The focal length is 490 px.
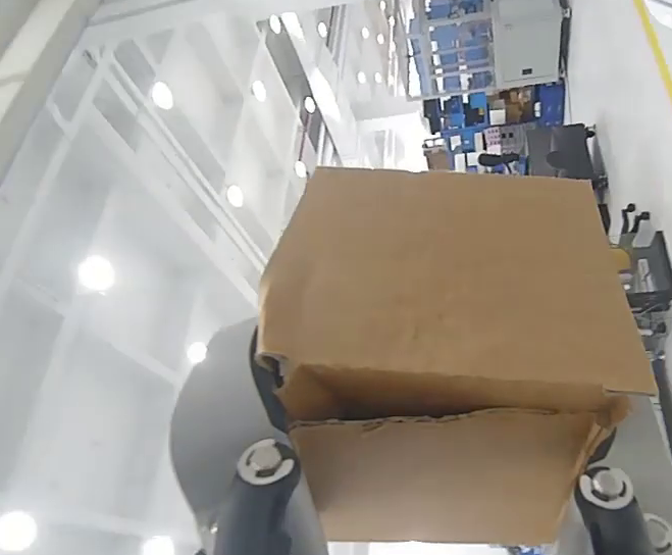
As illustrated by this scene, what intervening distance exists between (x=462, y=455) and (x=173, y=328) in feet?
24.466

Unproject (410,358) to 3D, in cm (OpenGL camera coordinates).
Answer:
(1.4, -1.6, -9.4)

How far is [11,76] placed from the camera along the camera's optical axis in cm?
557.0

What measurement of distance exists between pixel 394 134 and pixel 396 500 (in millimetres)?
9303

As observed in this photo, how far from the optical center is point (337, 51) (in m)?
8.948

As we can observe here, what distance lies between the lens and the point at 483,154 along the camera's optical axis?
515.2 centimetres

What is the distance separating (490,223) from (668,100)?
135.36 inches

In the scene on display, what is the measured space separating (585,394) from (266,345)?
65 mm

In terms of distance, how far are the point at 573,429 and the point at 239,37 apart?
9345 millimetres

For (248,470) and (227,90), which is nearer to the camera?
(248,470)

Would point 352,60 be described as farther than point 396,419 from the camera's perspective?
Yes

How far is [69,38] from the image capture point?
19.848ft

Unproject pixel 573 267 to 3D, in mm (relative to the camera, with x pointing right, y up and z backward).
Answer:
(56, 3, -110)

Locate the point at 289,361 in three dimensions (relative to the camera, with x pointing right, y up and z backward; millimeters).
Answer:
(-9, -17, -99)

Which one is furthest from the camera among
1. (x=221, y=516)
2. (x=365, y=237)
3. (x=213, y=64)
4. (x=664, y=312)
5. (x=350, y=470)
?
(x=213, y=64)

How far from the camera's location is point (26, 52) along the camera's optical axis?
5.733 meters

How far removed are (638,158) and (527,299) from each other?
4059 millimetres

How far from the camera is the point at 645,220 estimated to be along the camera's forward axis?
10.649ft

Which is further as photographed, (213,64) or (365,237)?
(213,64)

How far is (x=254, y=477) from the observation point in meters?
0.084

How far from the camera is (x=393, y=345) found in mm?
97

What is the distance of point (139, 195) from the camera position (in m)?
6.975

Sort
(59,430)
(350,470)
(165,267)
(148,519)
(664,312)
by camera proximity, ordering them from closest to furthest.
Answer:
(350,470) < (664,312) < (59,430) < (148,519) < (165,267)
